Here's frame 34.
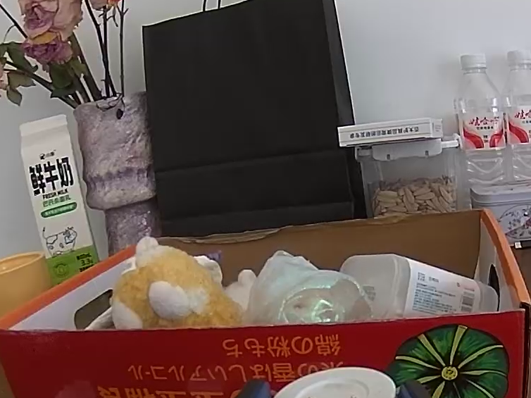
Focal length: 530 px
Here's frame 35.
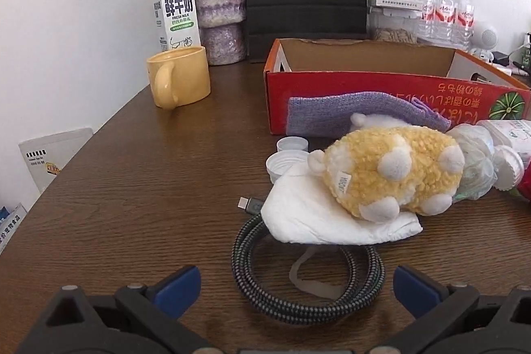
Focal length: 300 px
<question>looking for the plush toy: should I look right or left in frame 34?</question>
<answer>left</answer>
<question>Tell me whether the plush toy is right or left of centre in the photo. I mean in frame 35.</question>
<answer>right</answer>
